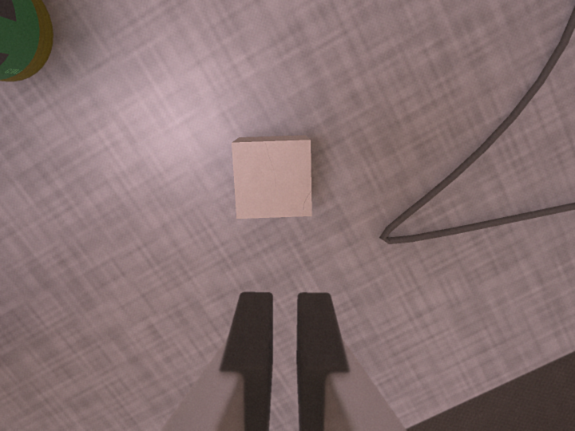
Right now, the block is 0.127 m from the gripper tips.
To line up on point [99, 417], the camera view shows the gripper should go down.
Measured from the camera, point [61, 270] is 0.287 m away.
Along the camera's viewing axis, point [99, 417] is 0.319 m out.
The remaining forward travel before the fingers are even with point [18, 343] is 0.169 m.
Horizontally, point [99, 417] is offset from the gripper to the left.
